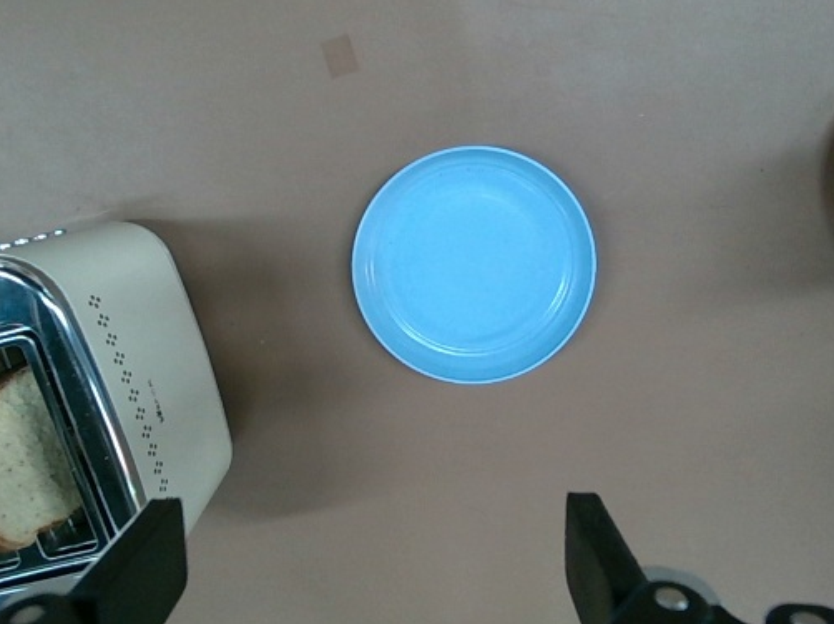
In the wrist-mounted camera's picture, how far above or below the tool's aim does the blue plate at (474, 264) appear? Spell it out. Three centimetres up.
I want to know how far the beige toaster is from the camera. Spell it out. Forty-four centimetres.
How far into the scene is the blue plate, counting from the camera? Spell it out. Fifty-four centimetres.
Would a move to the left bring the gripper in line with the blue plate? No.
